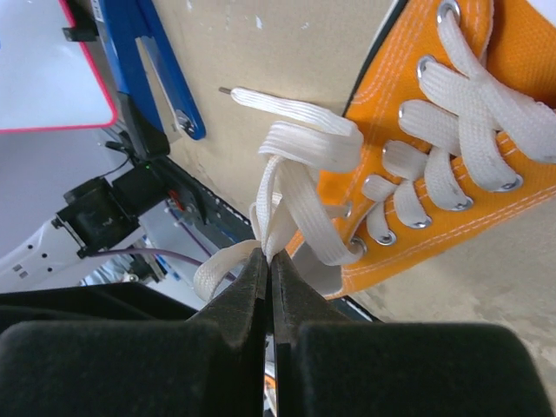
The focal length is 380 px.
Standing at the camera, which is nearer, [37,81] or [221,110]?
[221,110]

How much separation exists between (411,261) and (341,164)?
5.4 centimetres

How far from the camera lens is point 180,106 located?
0.35 metres

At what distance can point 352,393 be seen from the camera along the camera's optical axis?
0.03m

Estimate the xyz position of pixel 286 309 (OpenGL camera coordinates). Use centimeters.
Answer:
(0.2, -2.3, -8.5)

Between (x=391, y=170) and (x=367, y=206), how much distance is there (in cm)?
1.9

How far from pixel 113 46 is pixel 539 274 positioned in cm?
31.3

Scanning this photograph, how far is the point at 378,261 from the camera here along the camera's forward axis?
16.1cm

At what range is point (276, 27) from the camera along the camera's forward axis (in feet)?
0.69

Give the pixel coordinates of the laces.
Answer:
(305, 138)

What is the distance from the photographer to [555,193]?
0.11 metres

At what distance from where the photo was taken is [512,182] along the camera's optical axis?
0.11m

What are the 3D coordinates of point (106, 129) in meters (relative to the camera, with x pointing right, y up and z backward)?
(-0.300, 0.139, -0.657)

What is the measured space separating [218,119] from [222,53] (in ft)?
0.24

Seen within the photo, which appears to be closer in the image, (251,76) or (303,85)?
(303,85)

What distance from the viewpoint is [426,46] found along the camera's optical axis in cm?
11.4

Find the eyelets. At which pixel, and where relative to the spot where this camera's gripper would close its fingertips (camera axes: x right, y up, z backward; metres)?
[423, 63], offset (0.048, 0.062, 0.033)

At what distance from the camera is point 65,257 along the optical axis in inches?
17.93
